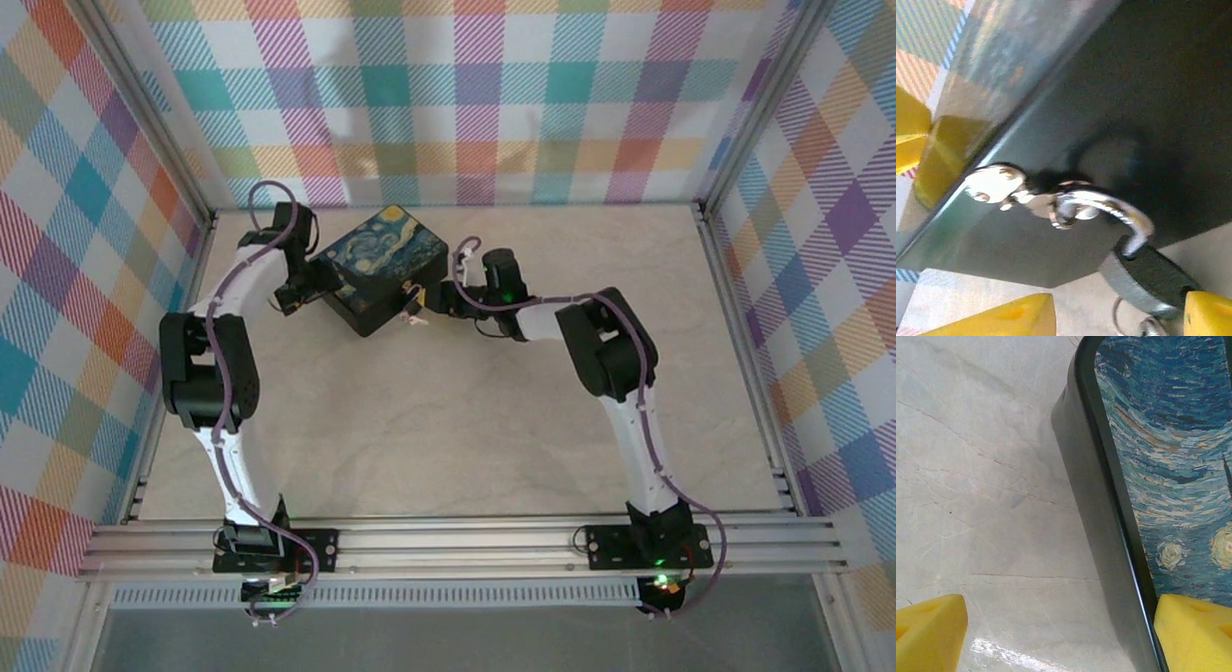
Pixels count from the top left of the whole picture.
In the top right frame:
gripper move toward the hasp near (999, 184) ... 1.2 inches to the left, then 1.0 inches up, then 0.7 inches forward.
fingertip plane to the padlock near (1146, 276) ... 0.8 inches.
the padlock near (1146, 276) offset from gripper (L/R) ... 0.3 inches to the right.
